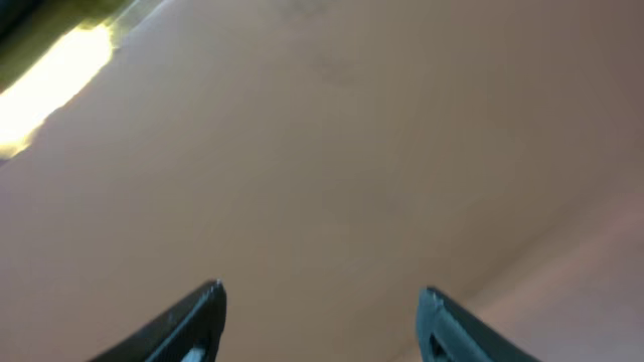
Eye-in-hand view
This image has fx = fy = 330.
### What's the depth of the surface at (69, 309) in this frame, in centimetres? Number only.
49.3

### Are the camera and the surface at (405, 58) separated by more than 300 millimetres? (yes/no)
yes

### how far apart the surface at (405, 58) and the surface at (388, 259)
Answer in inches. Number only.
14.3

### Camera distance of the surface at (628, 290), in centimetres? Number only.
52.0

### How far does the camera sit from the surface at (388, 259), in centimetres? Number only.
63.1

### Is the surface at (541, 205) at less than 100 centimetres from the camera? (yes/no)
yes

